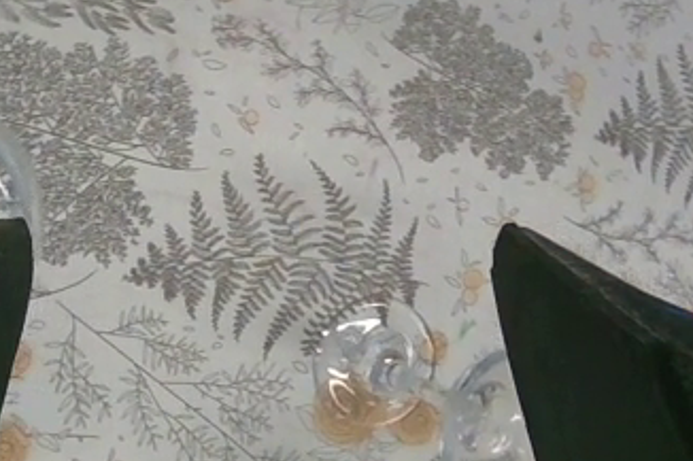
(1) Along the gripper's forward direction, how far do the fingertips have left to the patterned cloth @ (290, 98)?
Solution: ~0.208 meters
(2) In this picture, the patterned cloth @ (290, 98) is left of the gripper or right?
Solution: right
